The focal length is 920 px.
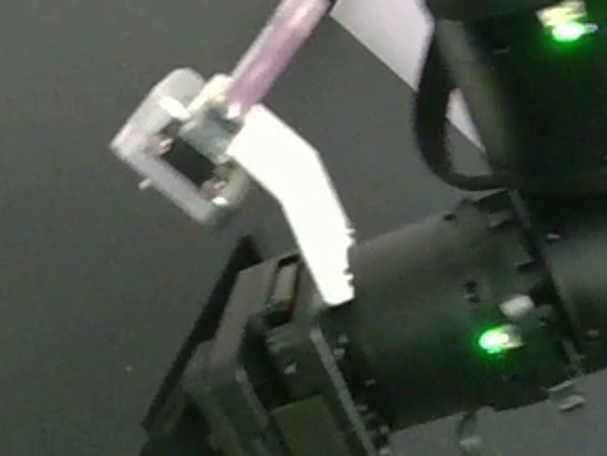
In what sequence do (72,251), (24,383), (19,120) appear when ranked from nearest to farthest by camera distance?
(24,383) → (72,251) → (19,120)

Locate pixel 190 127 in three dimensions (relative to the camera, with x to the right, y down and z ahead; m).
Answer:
(-0.030, -0.026, 0.238)

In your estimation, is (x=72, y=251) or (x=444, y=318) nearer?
(x=444, y=318)

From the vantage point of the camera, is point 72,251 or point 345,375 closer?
point 345,375

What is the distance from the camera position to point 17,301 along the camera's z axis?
1.470 feet

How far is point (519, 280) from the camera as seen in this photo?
9.44 inches

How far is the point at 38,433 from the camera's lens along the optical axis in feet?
1.29

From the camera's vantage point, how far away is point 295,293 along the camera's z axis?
0.24 meters

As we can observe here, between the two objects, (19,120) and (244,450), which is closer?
(244,450)

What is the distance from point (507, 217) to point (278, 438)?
80 millimetres

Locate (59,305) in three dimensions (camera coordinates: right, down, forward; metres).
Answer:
(-0.126, 0.040, 0.459)

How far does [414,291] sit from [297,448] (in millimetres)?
50

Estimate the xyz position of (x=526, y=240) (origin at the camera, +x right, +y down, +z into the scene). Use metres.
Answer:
(0.054, 0.003, 0.241)

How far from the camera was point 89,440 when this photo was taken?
40.5 cm

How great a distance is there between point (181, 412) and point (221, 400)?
1.19 inches

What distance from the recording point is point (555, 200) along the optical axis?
0.24 m

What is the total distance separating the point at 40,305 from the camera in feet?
1.48

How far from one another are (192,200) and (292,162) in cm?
2.9

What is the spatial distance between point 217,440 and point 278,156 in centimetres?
7.5

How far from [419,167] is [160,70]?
226 mm

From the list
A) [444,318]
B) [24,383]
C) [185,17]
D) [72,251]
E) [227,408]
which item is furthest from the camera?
[185,17]

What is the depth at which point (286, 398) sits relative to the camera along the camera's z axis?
0.23 meters

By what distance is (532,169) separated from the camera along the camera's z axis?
0.737ft
